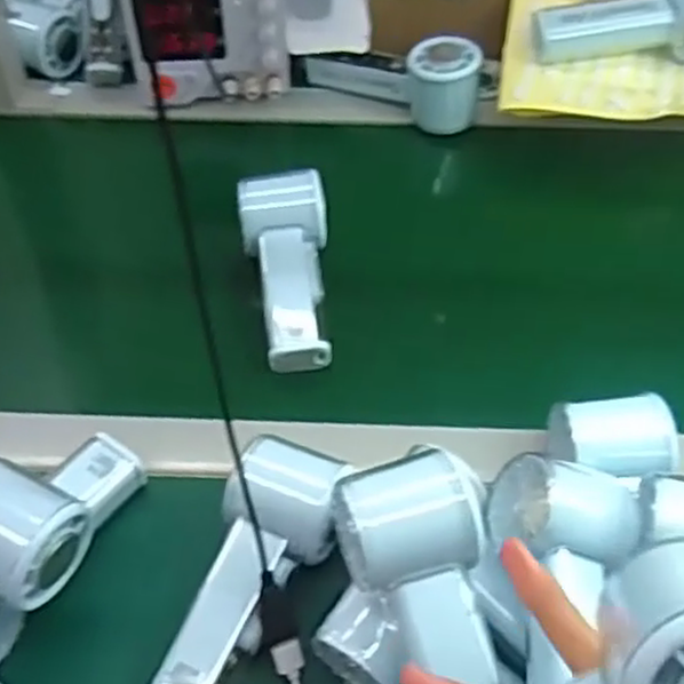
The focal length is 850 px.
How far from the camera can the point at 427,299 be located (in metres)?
0.915

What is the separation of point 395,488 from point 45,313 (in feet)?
2.090

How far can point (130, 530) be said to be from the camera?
50.7 centimetres

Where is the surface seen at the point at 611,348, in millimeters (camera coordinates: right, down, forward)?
(267, 6, 844)

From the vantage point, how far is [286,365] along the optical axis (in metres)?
0.561

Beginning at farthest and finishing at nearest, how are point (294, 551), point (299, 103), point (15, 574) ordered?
point (299, 103) → point (294, 551) → point (15, 574)

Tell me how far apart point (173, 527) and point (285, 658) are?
0.392 feet

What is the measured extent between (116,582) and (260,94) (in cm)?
43.0

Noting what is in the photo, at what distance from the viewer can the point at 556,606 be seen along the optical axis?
0.285m

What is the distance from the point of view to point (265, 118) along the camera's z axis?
29.34 inches

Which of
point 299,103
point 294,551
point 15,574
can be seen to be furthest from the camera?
point 299,103

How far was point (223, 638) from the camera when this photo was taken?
42.5 centimetres

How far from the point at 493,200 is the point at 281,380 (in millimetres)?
295

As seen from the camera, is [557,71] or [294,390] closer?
[557,71]

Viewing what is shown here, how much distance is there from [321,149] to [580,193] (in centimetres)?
26.5

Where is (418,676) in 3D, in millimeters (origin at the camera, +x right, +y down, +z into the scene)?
(26, 115, 292)

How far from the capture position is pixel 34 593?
1.340ft

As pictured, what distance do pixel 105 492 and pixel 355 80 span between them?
0.431 meters

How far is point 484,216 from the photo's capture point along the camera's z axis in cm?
88.9

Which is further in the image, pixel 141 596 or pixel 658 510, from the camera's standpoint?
pixel 141 596

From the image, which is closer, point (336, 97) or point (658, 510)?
point (658, 510)

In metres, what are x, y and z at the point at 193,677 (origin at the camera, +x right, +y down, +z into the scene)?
(-0.073, 0.165, 0.418)

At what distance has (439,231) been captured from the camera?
0.895 metres
